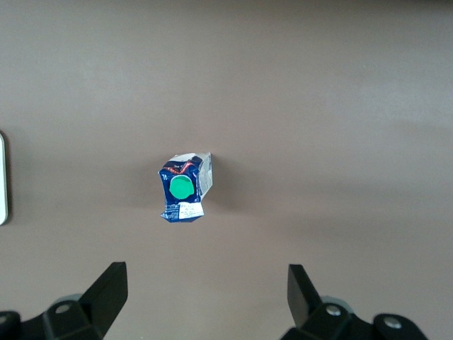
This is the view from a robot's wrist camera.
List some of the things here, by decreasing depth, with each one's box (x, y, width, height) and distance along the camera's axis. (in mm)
white plastic object: [0, 135, 8, 90]; 595 mm
blue and white carton: [159, 152, 53, 70]; 379 mm

